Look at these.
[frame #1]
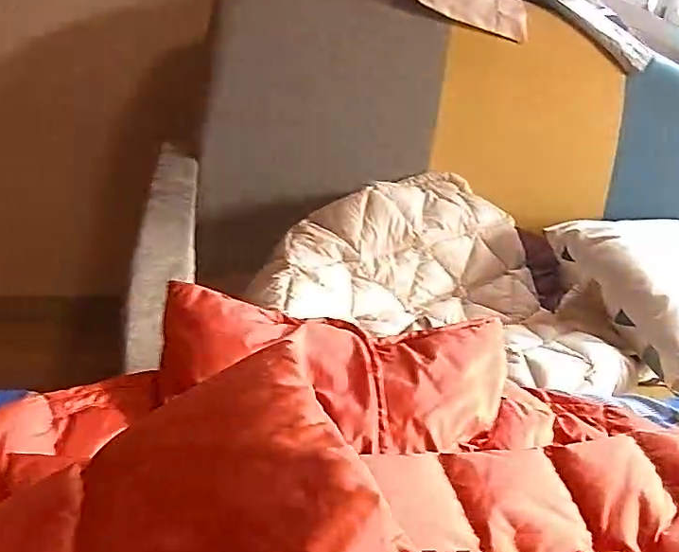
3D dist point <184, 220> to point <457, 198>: 401 millimeters.
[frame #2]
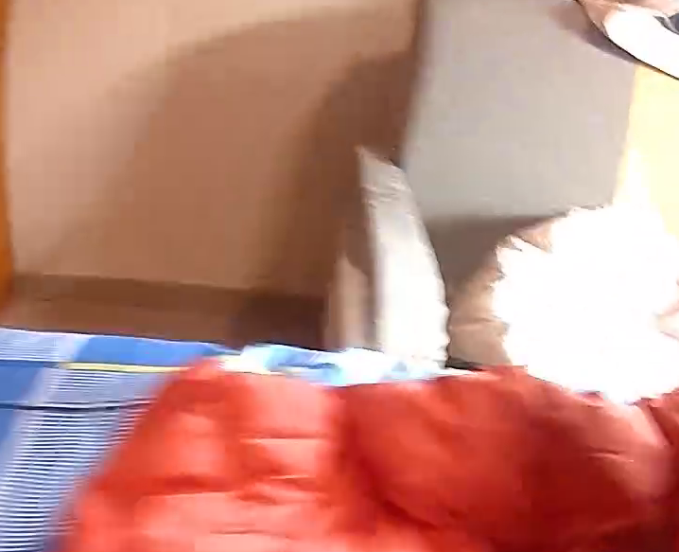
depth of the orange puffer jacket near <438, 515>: 196 millimeters.
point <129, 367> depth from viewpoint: 347 millimeters.
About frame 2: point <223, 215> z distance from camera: 1313 millimeters.
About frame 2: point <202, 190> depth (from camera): 1289 millimeters.
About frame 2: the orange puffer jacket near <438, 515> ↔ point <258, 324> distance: 1139 millimeters.
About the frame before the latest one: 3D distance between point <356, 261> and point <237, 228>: 251 millimeters.
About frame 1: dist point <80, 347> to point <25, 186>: 378 millimeters.
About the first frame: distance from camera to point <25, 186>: 1146 millimeters.
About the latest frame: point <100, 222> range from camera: 1336 millimeters.
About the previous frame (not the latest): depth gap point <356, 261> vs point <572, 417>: 375 millimeters.
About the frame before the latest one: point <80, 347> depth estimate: 1183 millimeters.
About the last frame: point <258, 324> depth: 1314 millimeters.
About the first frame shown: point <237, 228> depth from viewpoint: 908 millimeters.
